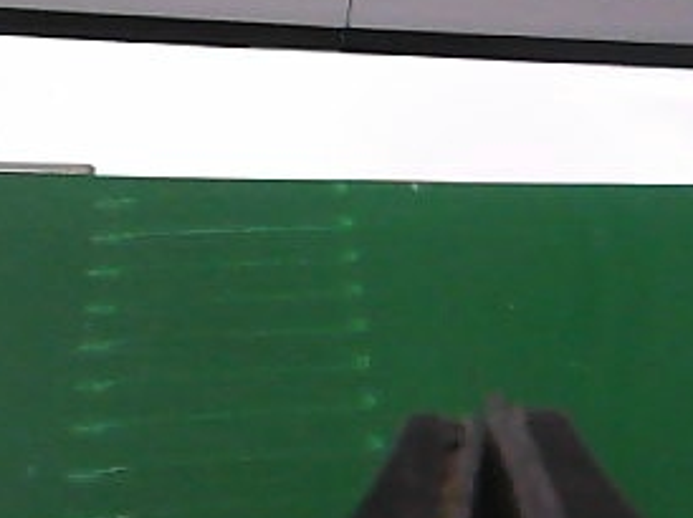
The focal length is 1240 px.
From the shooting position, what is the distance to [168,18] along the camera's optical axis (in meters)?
0.599

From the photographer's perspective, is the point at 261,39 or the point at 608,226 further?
the point at 261,39

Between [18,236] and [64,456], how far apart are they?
0.284 ft

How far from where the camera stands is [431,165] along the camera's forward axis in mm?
547

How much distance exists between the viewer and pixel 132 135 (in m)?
0.543

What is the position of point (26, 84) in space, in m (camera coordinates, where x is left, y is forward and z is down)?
(0.140, 0.563, -0.077)

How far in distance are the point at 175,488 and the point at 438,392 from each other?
0.257 ft

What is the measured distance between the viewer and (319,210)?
1.349 ft

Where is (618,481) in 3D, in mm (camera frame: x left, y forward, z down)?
(-75, 339, 61)

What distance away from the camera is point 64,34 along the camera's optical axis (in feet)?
1.949

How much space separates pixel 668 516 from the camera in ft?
1.084

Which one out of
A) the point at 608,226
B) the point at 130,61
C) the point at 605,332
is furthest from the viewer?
the point at 130,61

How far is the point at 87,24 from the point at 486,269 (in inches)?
11.25

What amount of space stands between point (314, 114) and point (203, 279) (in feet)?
0.649

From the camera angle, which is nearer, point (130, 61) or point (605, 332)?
point (605, 332)

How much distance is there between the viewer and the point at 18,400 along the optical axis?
0.344m

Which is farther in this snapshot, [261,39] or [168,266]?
[261,39]

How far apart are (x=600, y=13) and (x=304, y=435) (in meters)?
0.344

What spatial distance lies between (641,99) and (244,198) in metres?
0.265

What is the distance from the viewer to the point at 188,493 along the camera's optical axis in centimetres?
32.5

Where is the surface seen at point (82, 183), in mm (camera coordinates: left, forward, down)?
(85, 411, -25)

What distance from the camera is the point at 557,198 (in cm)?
42.6

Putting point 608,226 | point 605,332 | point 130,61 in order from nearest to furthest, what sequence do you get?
point 605,332
point 608,226
point 130,61
